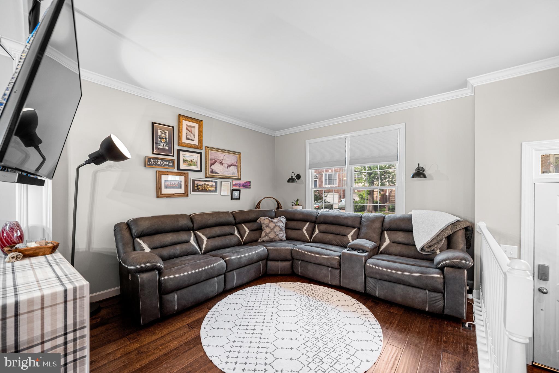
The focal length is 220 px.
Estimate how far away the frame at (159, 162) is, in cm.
320.5
